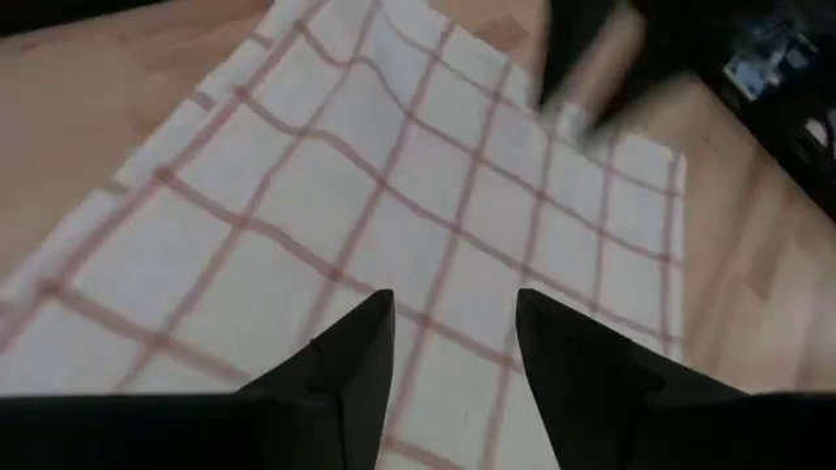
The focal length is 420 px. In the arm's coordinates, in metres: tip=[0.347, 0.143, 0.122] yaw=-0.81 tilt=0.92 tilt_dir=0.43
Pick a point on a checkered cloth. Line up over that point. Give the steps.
Checkered cloth: pixel (355, 169)
Spot straight below the gripper: (345, 390)
Offset right in the picture ~ -0.006 m (measured in the arm's xy plane; from this camera angle, the point appears right of the landing spot)
Offset up in the picture ~ 0.130 m
Picture right, in the arm's axes = (cos(yaw), sin(yaw)) = (cos(-0.81), sin(-0.81)) = (0.689, -0.724)
Picture up, in the arm's axes = (-sin(yaw), cos(yaw)) = (0.724, 0.689)
Move = offset right * picture right + offset up * picture up = -0.006 * (0.689, -0.724) + 0.130 * (0.724, 0.689) = (0.090, 0.094) m
Target = tip + move = (0.347, 0.143) + (0.090, 0.094) = (0.437, 0.237) m
Distance to move = sqrt(0.090**2 + 0.094**2) = 0.130 m
Lined up already (within 0.02 m)? 0.130 >= 0.02, so no
